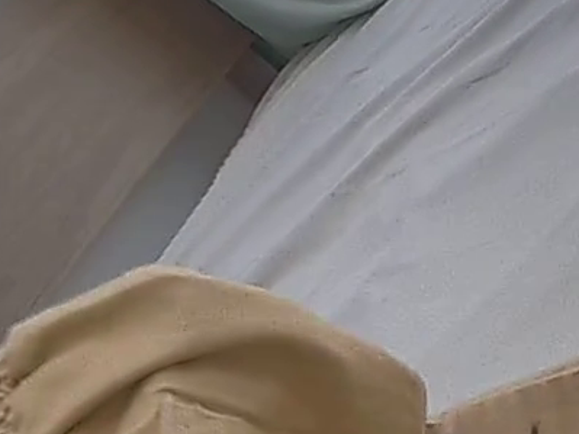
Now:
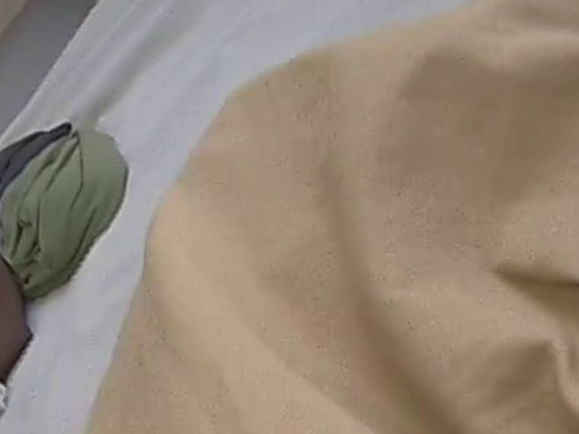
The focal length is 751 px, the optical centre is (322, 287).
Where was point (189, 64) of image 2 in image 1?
[331, 292]
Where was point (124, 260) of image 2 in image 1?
out of view
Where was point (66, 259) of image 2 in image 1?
out of view
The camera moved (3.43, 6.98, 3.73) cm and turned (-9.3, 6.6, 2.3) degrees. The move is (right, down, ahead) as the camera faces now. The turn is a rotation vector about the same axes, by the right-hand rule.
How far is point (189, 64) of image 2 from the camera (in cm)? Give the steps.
Same point in image 1: (331, 292)
Lens distortion: too large to triangulate
Depth ≈ 50.6 cm
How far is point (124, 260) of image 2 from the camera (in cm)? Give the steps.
Same point in image 1: out of view, so can't triangulate
Depth ≈ 39.3 cm
